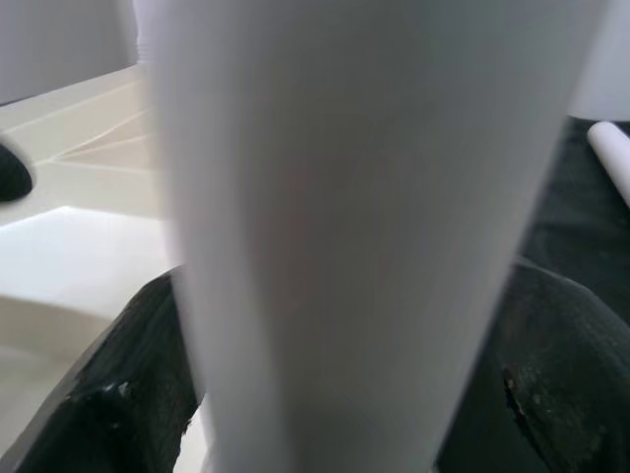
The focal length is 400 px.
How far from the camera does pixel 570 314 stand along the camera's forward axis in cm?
7.0

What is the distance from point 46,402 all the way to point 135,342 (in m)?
0.021

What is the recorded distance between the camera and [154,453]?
0.066 metres

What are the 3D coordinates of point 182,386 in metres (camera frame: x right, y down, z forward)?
(-0.024, 0.029, 0.074)

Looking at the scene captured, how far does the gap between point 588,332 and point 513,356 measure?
0.57 inches

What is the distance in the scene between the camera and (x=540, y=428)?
0.234 feet

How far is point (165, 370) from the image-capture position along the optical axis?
0.231ft

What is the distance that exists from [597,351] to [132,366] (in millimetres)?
71

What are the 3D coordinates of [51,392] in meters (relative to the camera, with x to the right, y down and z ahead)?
(-0.044, 0.028, 0.068)

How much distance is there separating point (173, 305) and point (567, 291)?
75 millimetres

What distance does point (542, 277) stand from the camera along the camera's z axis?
8.2cm

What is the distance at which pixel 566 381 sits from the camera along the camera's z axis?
0.067 metres

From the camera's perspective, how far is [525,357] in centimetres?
7.4

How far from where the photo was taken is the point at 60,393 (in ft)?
0.222

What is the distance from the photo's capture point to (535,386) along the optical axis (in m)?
0.076

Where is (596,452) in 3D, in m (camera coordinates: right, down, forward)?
(0.043, 0.034, 0.061)

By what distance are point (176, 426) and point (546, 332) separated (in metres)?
0.069
